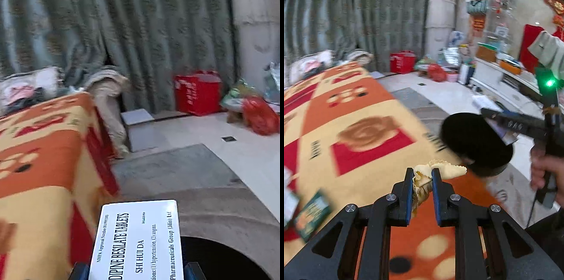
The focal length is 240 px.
Is point (274, 101) located more distant from the camera compared to point (169, 193)? (yes/no)
Answer: Yes.
If you measured straight from point (100, 52) to point (274, 101) with a ruler, what would you get?
Answer: Approximately 4.6 feet.
How far off is point (100, 52) from whoever took this picture?
Answer: 6.2 feet.
